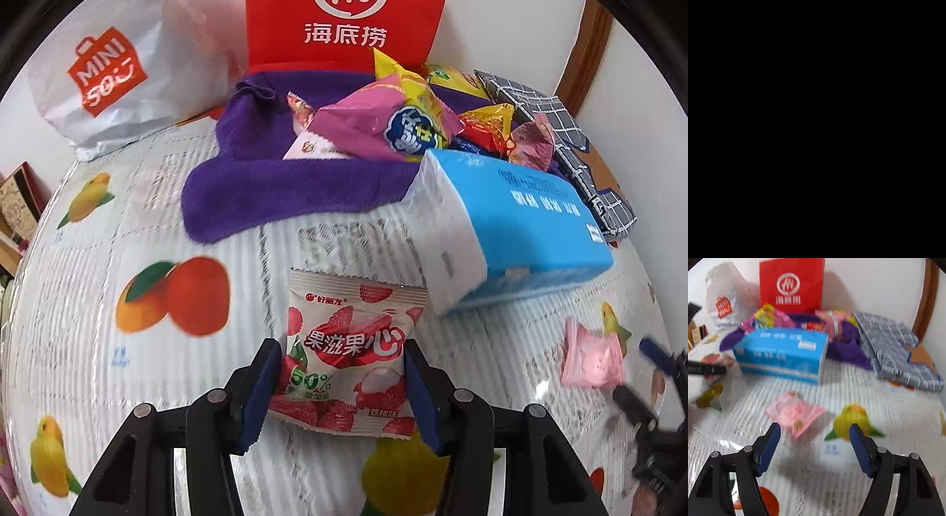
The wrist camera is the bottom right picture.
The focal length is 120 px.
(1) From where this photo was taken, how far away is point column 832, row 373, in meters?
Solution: Approximately 0.220 meters.
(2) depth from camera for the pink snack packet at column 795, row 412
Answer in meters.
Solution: About 0.151 meters from the camera.
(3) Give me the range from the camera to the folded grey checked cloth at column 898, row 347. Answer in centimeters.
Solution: Roughly 30.1 centimeters from the viewpoint.
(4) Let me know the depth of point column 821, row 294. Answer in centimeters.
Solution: It's roughly 33.7 centimeters from the lens.
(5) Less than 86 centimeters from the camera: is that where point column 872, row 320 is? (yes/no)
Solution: yes
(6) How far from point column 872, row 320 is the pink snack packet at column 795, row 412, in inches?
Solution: Roughly 16.6 inches.
